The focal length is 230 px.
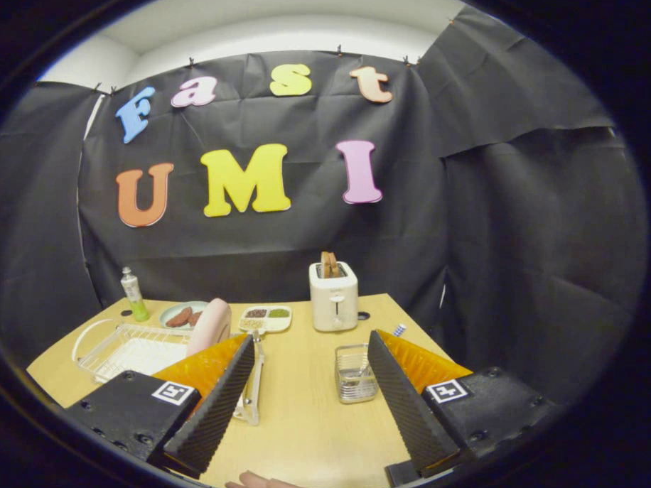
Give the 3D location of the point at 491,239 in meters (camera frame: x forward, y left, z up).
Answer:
(0.640, -0.578, 0.022)

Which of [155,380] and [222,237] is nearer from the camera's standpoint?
[155,380]

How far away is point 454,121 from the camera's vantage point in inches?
27.92

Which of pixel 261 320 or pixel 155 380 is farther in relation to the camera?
pixel 261 320

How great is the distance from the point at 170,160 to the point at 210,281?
2.022 ft

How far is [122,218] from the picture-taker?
0.705 meters

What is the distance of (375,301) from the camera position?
77.2 centimetres

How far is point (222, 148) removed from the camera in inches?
30.44

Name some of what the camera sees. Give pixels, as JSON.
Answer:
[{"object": "dish rack", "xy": [125, 349]}, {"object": "wooden table", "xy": [306, 418]}, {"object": "pink plate", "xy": [209, 326]}]

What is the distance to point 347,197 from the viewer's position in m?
0.874

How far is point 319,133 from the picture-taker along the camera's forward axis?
2.723ft

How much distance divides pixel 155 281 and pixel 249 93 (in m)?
1.036

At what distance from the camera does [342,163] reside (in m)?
0.858

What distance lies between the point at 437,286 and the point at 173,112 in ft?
5.067

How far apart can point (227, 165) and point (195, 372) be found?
0.888 metres

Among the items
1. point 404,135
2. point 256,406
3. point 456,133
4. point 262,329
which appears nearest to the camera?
point 256,406

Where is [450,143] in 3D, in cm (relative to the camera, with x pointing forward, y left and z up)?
(78.7, -54.9, 49.9)

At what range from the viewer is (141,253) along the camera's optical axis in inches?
29.53
